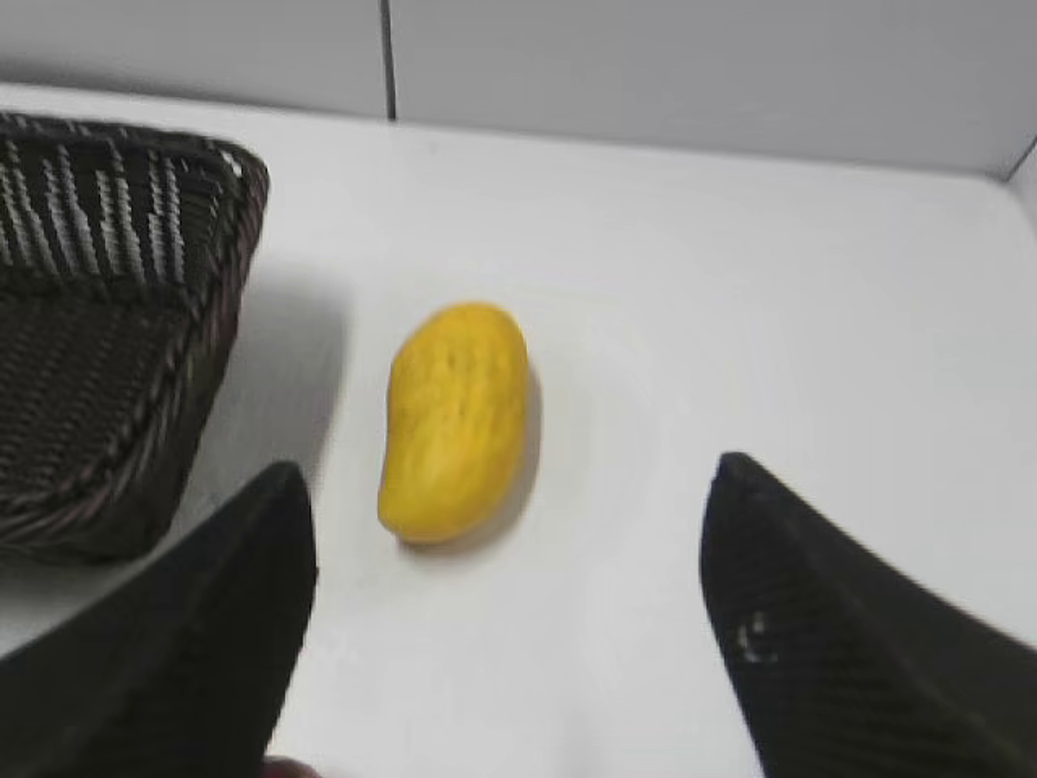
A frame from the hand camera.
1. Width across the mango at pixel (457,420), please. Tell me briefly.
It measures about 5.8 cm.
2. camera to the mango at pixel (457,420) distance pls
Tell me briefly.
31.5 cm.
3. Tell me how long the mango at pixel (457,420) is, end to end. Tell me briefly.
close to 10.6 cm
